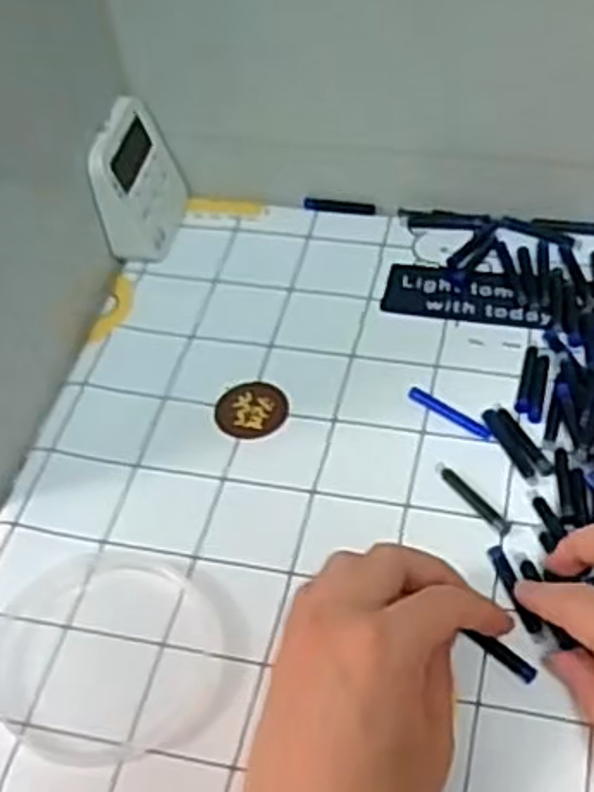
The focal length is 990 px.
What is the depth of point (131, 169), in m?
0.60
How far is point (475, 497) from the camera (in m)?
0.49
